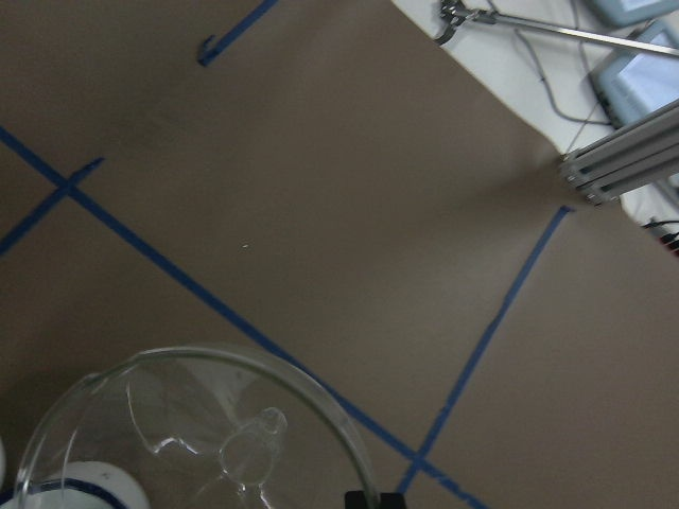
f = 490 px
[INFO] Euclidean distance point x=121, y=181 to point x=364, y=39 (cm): 31.4
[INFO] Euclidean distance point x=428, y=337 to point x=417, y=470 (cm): 13.2
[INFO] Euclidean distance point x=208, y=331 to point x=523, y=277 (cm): 36.4
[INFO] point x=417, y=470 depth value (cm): 49.2
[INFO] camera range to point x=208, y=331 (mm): 442
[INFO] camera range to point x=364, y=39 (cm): 56.5
